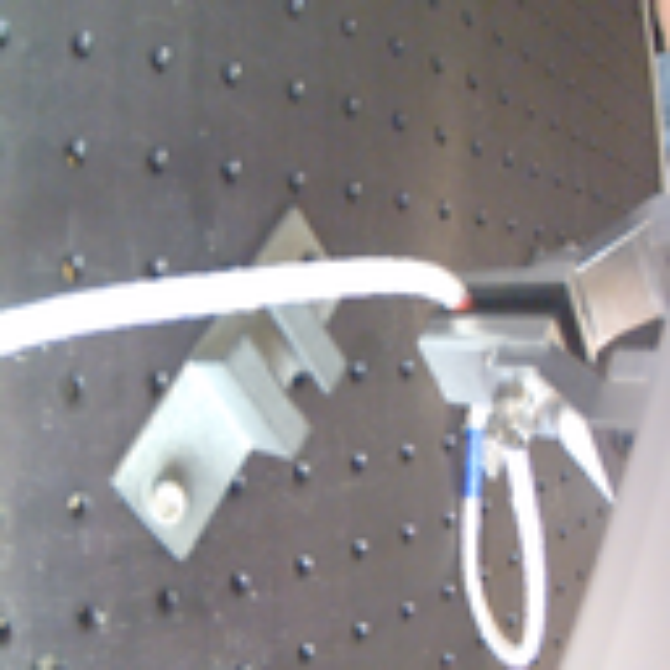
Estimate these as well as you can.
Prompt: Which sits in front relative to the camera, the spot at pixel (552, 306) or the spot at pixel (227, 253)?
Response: The spot at pixel (552, 306)

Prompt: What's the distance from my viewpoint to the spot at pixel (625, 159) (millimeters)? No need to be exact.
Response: 344 mm

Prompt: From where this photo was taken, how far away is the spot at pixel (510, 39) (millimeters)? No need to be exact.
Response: 261 mm

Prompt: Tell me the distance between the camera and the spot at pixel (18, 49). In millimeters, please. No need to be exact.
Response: 128 mm

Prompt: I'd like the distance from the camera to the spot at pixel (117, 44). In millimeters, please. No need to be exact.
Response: 145 mm

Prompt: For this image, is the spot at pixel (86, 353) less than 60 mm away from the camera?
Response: Nope

